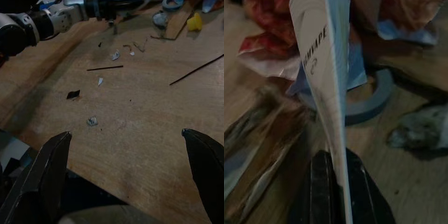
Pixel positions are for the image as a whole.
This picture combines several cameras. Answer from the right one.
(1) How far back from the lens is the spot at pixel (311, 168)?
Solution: 83 millimetres
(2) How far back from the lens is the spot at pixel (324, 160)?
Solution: 87 millimetres
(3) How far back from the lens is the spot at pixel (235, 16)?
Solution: 271 millimetres
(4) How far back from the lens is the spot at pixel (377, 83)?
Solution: 180 millimetres
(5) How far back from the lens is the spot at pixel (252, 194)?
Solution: 115 millimetres
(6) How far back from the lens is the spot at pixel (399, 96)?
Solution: 179 millimetres
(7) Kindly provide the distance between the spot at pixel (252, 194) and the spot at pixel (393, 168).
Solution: 74 millimetres
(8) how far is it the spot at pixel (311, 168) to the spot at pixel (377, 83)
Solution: 111 millimetres
